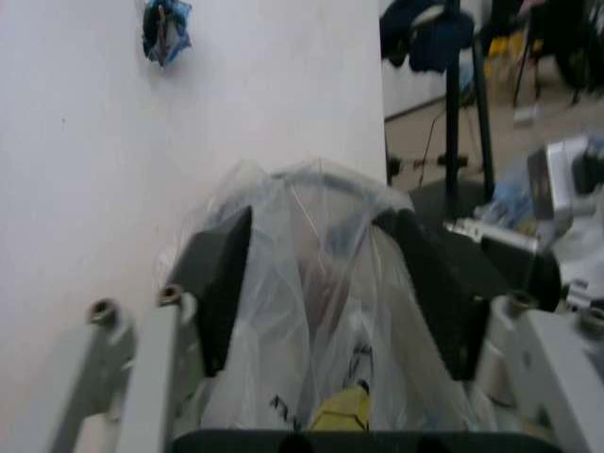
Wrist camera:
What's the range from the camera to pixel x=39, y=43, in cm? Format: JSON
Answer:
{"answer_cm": 32}
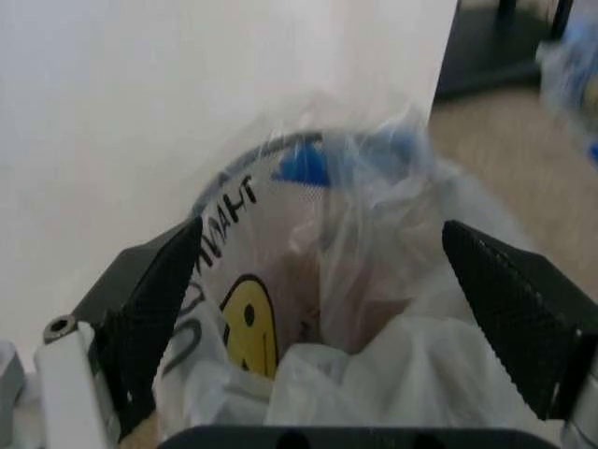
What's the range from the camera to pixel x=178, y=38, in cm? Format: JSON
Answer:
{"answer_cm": 24}
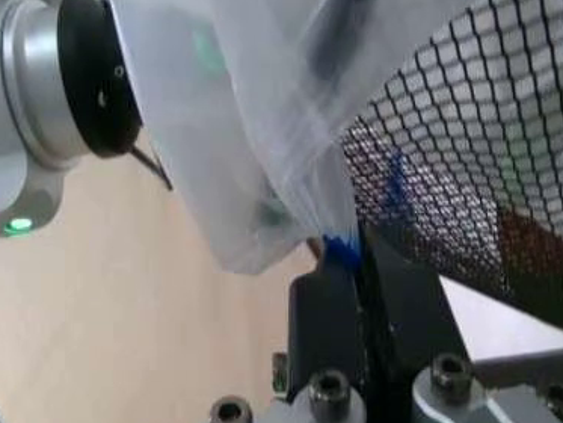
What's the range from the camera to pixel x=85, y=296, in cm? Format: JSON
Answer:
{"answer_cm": 207}
